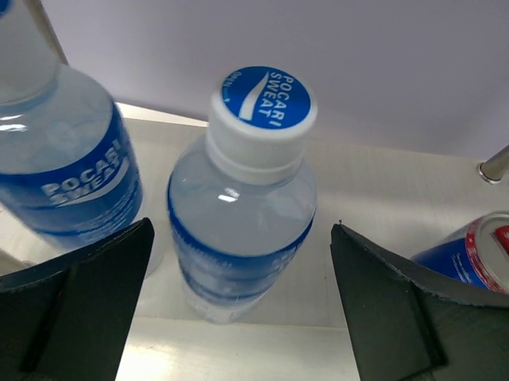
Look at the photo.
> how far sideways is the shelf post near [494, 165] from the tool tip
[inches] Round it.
right by 11 in
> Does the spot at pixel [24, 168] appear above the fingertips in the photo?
yes
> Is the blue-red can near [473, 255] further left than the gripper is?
no
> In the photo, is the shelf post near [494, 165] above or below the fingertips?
above
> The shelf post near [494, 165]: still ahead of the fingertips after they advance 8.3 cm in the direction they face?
yes
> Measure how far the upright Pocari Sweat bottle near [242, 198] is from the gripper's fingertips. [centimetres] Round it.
around 5 cm
